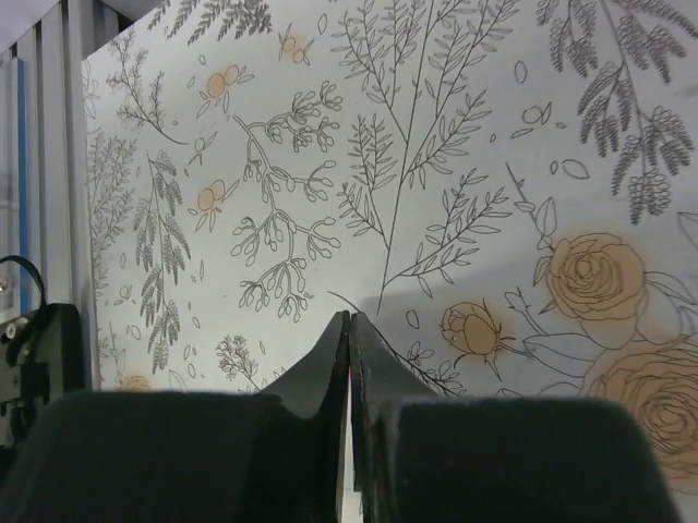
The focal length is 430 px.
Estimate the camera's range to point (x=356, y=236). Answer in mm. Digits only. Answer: 163
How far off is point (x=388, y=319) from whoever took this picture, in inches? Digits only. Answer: 6.0
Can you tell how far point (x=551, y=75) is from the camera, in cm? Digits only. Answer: 13.9
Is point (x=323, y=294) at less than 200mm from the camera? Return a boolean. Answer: true
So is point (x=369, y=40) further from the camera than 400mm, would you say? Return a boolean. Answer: false
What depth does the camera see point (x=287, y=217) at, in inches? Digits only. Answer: 7.0
